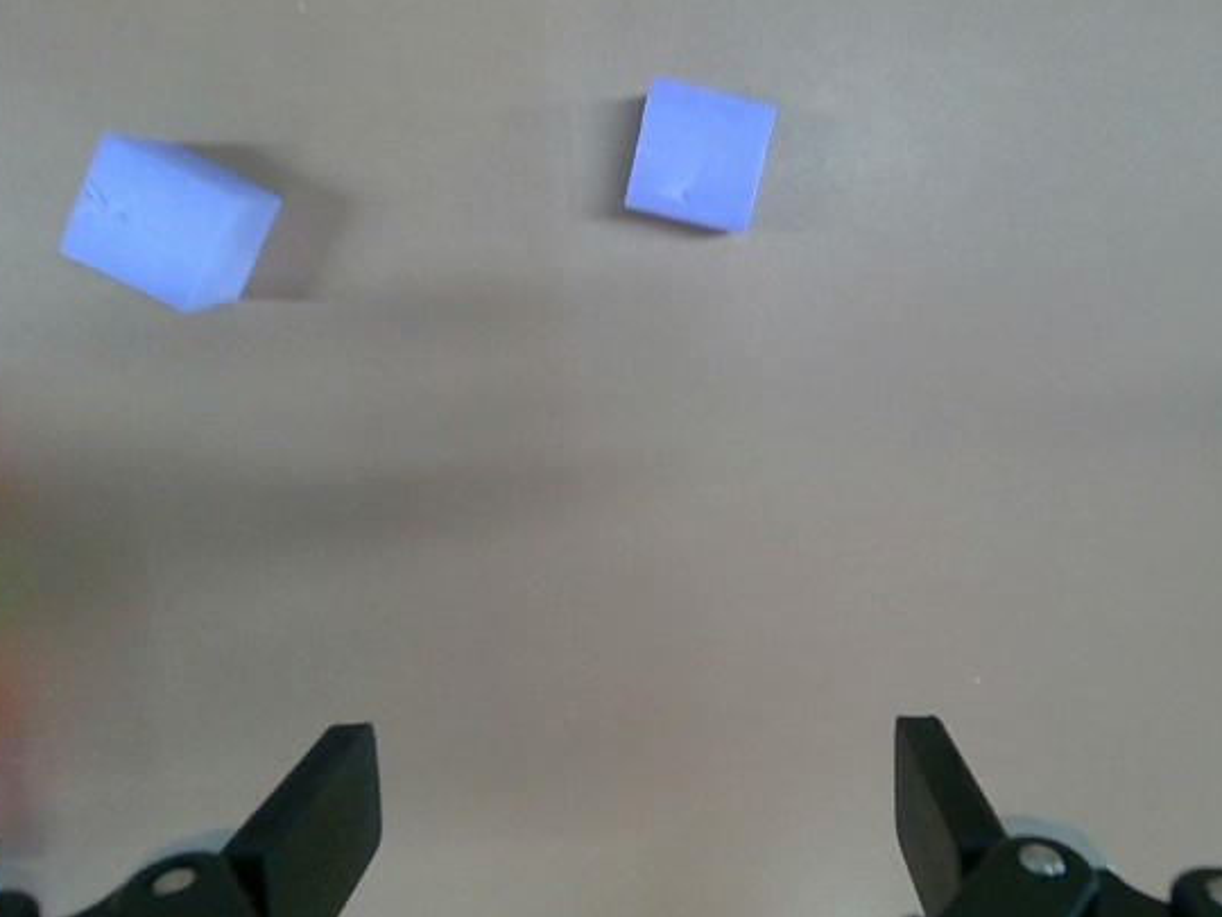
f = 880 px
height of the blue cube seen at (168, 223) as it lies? 5.9cm
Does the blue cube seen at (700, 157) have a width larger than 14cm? No
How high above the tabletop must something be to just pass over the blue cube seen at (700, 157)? 5.7cm
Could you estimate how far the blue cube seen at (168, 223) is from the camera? 39.5cm
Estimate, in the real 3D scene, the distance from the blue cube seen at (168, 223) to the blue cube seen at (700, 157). 24.4cm
